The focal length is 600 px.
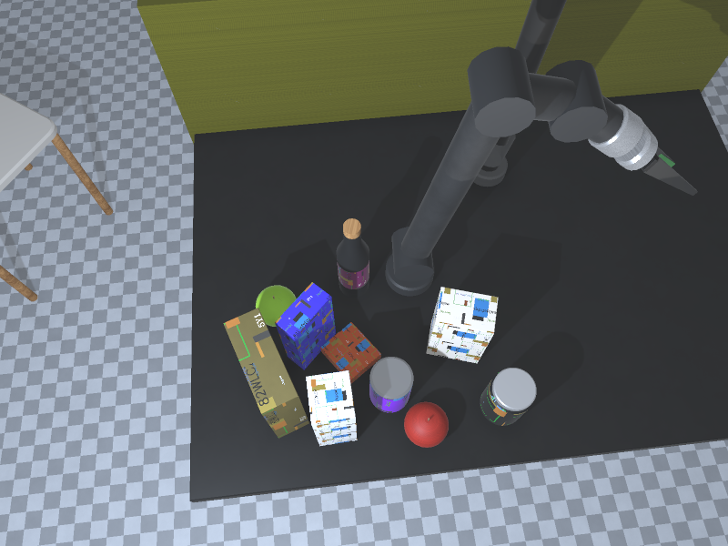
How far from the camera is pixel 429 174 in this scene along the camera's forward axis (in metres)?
1.325

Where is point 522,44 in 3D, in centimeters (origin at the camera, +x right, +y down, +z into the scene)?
(25.7, -37.1, 97.6)

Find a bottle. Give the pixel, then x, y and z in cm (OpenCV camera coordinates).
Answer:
[353,260], at (-1.8, -2.2, 106.3)

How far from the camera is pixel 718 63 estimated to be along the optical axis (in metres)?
1.355

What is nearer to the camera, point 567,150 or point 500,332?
point 500,332

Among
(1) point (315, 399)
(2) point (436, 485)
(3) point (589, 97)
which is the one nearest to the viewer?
(3) point (589, 97)

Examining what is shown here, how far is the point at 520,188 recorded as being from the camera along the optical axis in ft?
4.294

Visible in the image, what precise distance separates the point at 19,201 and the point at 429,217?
1783 mm

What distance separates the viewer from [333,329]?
1.135 meters

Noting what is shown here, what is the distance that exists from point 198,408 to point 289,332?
271mm

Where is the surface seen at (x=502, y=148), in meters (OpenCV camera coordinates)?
(0.278, -0.249, 1.209)

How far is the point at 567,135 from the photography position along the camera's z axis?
82.3 centimetres

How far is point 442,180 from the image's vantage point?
0.891 m

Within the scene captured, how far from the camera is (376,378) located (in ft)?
3.332

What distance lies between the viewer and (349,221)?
3.304 ft

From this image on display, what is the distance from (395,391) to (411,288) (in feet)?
0.781

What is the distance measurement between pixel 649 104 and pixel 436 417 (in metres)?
0.924

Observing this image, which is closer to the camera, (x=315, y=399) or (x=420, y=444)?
(x=315, y=399)

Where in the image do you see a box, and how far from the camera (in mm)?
(461, 325), 995 mm
